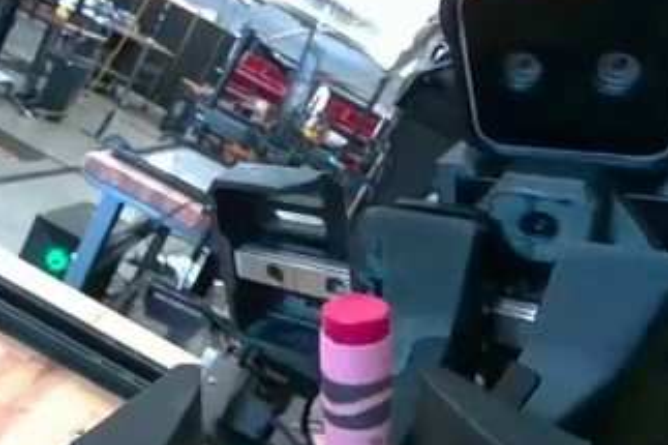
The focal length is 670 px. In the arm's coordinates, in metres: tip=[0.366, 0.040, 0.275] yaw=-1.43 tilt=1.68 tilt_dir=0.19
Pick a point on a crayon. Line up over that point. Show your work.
Crayon: pixel (356, 423)
Going straight down, the gripper lands: below the picture
Error right in the picture ≈ 0.000 m
Error up in the picture ≈ -0.024 m, after correcting for the viewing angle (in raw pixels, the point is above the landing spot)
Picture right, in the arm's axes = (cos(yaw), sin(yaw)) = (cos(-1.43), sin(-1.43)) = (0.140, -0.990)
Picture up, in the arm's axes = (-sin(yaw), cos(yaw)) = (0.990, 0.140)
Move = error right · picture right + error up · picture up = 0.000 · (0.140, -0.990) + (-0.024) · (0.990, 0.140) = (-0.024, -0.003) m
Goal = tip + move = (0.366, 0.040) + (-0.024, -0.003) = (0.342, 0.037) m
Distance to move = √((-0.024)² + (-0.003)²) = 0.024 m
Lined up to begin with (within 0.02 m)? 0.024 ≥ 0.02, so no
